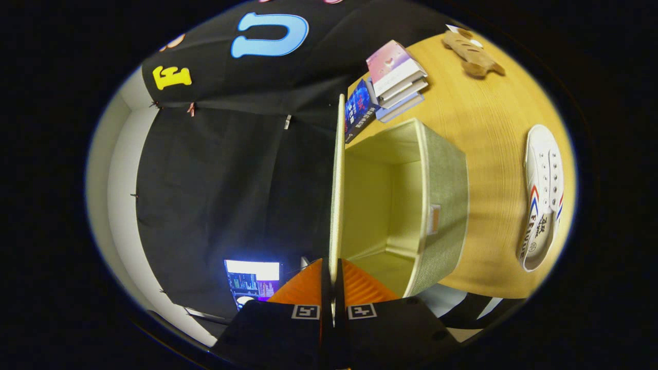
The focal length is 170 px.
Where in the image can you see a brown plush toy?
(470,51)

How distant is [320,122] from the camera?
3.444 feet

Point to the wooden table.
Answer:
(488, 118)

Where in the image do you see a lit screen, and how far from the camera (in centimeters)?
[253, 281], 79.4 centimeters

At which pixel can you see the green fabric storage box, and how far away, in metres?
[446, 195], 0.193 metres

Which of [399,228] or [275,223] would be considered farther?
[275,223]

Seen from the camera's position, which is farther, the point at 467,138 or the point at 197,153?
the point at 197,153

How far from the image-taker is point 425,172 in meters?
0.170

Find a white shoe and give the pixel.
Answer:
(540,198)

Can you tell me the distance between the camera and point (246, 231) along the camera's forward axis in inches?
34.27

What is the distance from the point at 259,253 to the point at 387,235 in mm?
802

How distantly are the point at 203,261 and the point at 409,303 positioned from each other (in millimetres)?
1164

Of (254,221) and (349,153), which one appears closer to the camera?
(349,153)

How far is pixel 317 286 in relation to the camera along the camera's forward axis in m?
0.094

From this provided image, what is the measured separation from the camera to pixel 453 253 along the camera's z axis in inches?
8.57

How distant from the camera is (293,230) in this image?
3.220ft

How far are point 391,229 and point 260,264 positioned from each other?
31.35 inches

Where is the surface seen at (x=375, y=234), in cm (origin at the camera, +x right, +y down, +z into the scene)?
(10.5, 12.1, 40.0)

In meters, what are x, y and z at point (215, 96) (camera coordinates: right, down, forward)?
(-0.741, -0.689, 0.692)

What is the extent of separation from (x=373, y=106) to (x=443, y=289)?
58.3 cm

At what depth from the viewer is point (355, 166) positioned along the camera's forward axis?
37.0cm

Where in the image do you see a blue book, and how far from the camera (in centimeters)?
[360,109], 48.8 centimeters

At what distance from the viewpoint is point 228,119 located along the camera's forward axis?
2.733 feet
